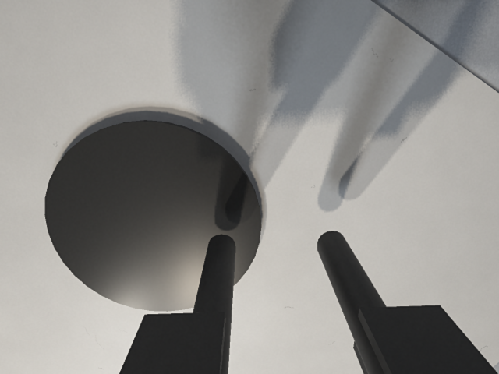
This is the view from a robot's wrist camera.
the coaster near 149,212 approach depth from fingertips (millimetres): 9
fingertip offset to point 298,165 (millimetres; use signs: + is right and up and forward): (10, 29, 16)
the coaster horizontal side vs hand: left
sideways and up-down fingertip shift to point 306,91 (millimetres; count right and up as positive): (11, 59)
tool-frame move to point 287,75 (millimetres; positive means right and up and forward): (4, 64, 17)
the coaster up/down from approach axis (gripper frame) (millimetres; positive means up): 11
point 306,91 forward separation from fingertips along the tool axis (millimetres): 17
